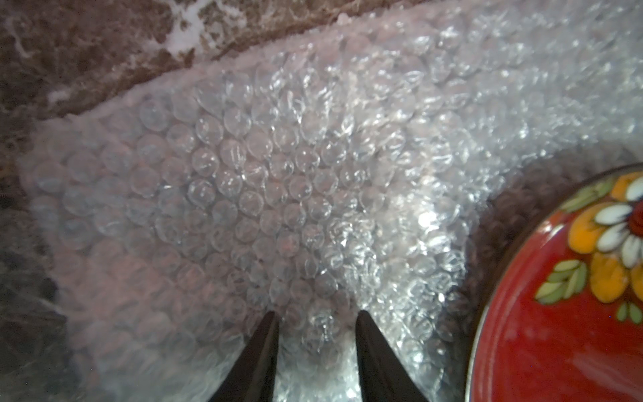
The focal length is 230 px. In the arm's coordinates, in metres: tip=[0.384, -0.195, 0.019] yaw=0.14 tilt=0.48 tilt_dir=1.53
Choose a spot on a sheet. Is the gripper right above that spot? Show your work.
Sheet: at (278, 174)
Spot straight below the gripper: (315, 317)
Gap right in the picture ≈ -0.016 m
Gap up in the picture ≈ 0.059 m
Picture right, in the arm's axes = (cos(yaw), sin(yaw)) = (cos(0.14), sin(0.14)) = (0.990, 0.140)
Picture up, in the arm's axes = (-sin(yaw), cos(yaw)) = (-0.140, 0.990)
Move = gap right · picture right + gap up · picture up = -0.016 · (0.990, 0.140) + 0.059 · (-0.140, 0.990) = (-0.024, 0.056) m
Target = tip + move = (0.384, -0.195) + (-0.024, 0.056) = (0.360, -0.139) m
Distance to move = √((-0.024)² + 0.056²) = 0.061 m
Lined up (within 0.02 m)? 0.061 ≥ 0.02, so no
